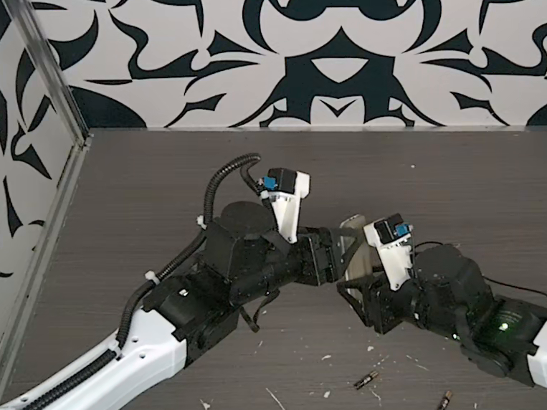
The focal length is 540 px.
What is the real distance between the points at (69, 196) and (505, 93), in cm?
97.6
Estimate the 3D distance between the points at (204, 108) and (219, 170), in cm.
73.0
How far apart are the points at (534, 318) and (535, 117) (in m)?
0.787
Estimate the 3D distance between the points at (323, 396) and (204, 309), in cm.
39.3
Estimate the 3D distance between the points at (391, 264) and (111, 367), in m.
0.361
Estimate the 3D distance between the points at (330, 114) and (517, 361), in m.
0.779
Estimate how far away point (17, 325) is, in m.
0.990
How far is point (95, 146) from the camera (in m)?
1.213
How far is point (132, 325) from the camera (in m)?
0.526
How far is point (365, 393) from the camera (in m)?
0.865
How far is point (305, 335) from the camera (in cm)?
92.9
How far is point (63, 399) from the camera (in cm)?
45.5
